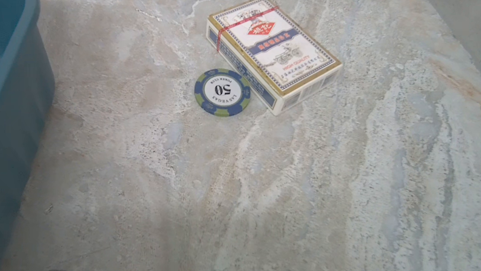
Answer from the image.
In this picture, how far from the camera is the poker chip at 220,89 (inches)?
Around 8.2 inches.

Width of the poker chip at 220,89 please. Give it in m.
Around 0.040 metres.

